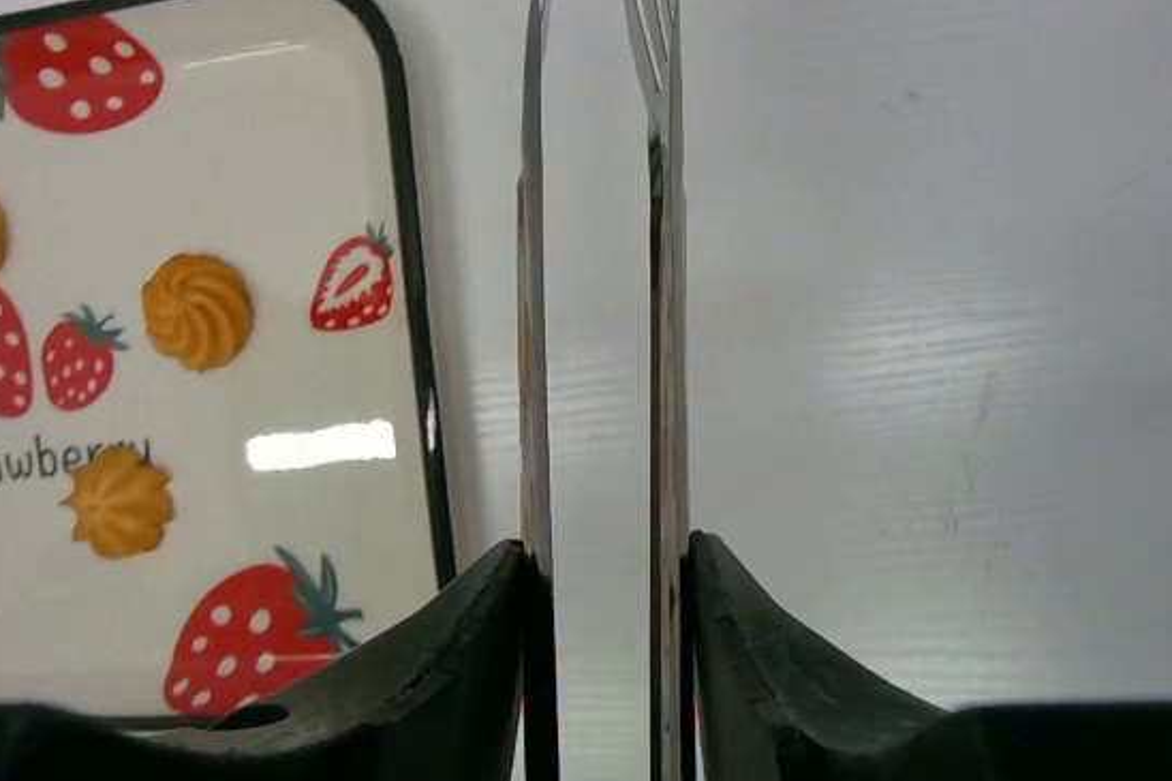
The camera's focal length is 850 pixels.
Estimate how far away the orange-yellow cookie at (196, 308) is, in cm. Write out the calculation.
True size ≈ 4.1 cm
Endpoints: (196, 255), (196, 369)
Size in the image = 369 − 255 = 114 px
Distance from the camera = focal length × true size ÷ size in the image = 850 × 4.1 ÷ 114 = 30.6 cm
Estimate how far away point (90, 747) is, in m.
0.035
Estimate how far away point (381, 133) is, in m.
0.291
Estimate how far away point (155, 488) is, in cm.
31.9
